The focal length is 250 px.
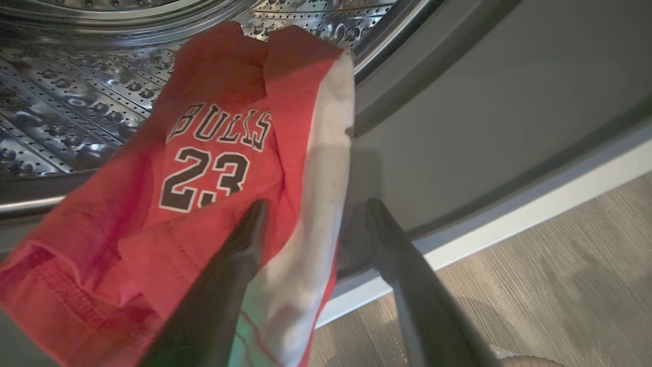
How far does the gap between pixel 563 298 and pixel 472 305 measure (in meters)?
0.139

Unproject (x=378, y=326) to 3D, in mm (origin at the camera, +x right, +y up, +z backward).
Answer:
(87, -242, -402)

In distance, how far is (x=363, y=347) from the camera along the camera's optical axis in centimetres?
39.6

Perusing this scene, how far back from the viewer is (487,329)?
1.241 ft

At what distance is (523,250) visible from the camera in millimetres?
405

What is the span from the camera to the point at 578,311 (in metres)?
0.361

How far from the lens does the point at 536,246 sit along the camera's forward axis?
40.4 centimetres

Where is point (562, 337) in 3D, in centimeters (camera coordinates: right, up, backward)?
(35.6, -24.0, -35.3)

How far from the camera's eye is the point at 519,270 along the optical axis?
0.395 m

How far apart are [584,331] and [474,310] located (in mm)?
160

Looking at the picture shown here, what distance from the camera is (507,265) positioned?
1.314ft

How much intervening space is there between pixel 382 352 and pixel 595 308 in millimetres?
336

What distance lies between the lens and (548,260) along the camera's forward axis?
39.4 centimetres

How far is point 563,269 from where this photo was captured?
38.5cm

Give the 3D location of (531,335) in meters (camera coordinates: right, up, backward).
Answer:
(0.310, -0.239, -0.361)
